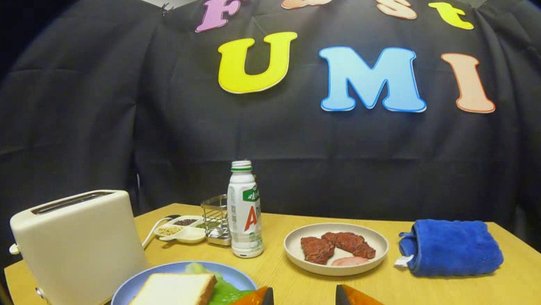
### What is the true 3D distance from point <169, 170> to point <192, 294> in m?
0.754 m

### If I'm looking through this camera, how far away is point <169, 170> in m?
0.862 m

### Say how far point <317, 234> is from point <387, 195>. In m, please.
0.312 m

### In terms of depth, which comes first from the camera: point <387, 195> or point <317, 234>?
Point <317, 234>

